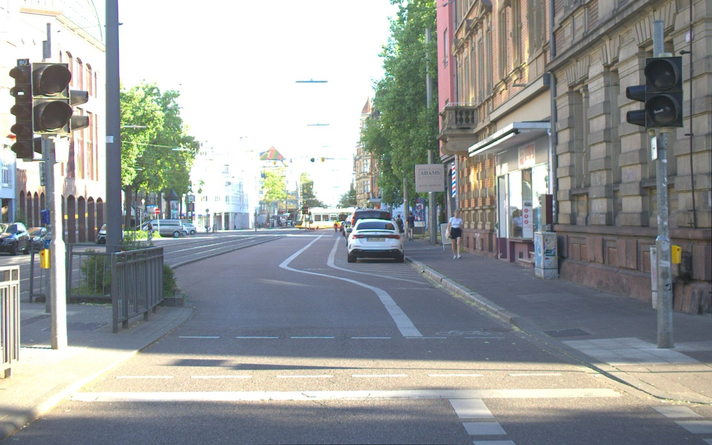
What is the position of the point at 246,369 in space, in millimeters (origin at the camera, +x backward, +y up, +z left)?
(-12183, -1446, 1028)

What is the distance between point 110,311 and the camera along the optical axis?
1887 centimetres

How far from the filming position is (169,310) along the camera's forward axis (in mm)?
19589

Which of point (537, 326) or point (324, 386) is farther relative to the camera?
point (537, 326)

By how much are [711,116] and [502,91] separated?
80.8 ft

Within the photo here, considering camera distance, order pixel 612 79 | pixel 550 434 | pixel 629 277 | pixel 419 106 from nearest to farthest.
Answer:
pixel 550 434 < pixel 629 277 < pixel 612 79 < pixel 419 106

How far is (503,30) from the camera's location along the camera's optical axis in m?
40.6

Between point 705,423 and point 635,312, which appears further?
point 635,312

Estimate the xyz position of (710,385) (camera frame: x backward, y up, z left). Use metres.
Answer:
(-10.96, -1.43, -3.08)

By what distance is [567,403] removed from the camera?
9889 millimetres

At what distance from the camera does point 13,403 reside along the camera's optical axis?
31.3 feet

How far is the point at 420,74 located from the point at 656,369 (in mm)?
55563

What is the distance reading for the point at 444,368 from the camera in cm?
1220

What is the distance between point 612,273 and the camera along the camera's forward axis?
2331 cm

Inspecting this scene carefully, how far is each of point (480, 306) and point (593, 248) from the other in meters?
5.01

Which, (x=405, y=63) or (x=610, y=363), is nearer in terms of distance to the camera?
(x=610, y=363)

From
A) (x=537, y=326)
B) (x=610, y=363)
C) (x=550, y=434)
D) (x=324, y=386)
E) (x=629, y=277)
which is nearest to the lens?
(x=550, y=434)

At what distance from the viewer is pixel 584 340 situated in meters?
15.1

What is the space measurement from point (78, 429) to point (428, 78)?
193 ft

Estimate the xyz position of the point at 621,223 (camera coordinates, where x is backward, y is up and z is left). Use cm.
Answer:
(-2359, -10, -498)

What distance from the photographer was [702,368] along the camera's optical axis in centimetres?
1205

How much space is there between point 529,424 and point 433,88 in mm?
60643

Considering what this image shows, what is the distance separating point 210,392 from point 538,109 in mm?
23460
